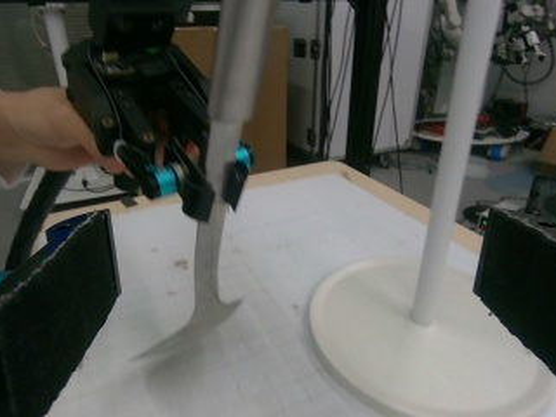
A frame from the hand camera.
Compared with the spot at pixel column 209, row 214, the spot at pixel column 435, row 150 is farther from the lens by two hundred sixty-four centimetres.
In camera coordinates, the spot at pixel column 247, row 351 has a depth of thirty-four centimetres.
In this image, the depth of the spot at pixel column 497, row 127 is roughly two hundred seventy-four centimetres.
